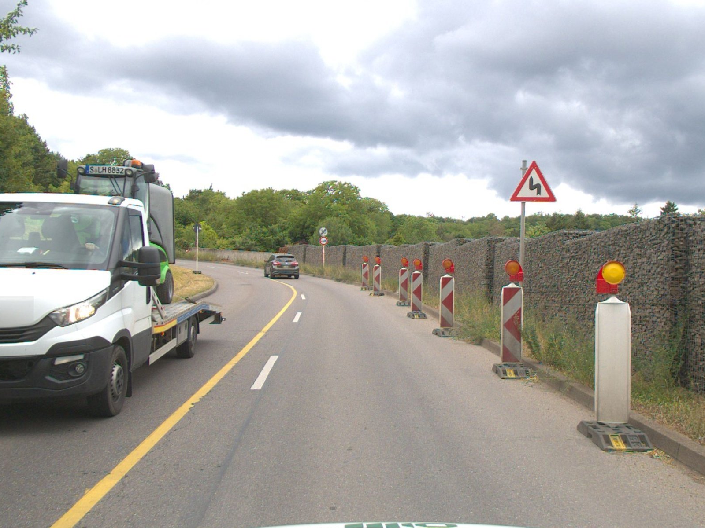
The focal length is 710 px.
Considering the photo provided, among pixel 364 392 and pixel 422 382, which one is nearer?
pixel 364 392

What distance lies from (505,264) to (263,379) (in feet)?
31.0

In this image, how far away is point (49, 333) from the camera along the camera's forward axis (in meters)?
6.74

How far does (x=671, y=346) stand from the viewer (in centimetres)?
816

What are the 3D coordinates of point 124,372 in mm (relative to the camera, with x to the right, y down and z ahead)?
(-2277, 1037, 7136)

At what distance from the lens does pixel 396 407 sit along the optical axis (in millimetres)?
7531

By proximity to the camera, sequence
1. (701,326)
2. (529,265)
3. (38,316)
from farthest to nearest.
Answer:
1. (529,265)
2. (701,326)
3. (38,316)

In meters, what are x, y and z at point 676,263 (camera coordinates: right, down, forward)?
(3.78, 0.00, 8.24)

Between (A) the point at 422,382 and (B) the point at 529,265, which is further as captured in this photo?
(B) the point at 529,265

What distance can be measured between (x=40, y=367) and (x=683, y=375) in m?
6.92

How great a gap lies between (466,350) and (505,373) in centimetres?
288

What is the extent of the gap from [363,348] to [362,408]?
508cm

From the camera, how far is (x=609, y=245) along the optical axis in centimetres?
1027

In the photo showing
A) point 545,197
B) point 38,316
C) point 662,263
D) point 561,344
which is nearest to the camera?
point 38,316

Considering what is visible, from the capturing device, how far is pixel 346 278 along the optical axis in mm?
40047

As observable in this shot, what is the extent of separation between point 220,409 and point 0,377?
209cm

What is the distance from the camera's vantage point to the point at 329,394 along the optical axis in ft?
27.0

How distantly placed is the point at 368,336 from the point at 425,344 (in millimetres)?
1620

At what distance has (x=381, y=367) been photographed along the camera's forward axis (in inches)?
409

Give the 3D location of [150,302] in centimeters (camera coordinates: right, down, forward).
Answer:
(-230, 42, 816)

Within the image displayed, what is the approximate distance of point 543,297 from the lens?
1335 cm

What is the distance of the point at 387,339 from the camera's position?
46.7 feet

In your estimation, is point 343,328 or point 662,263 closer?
point 662,263
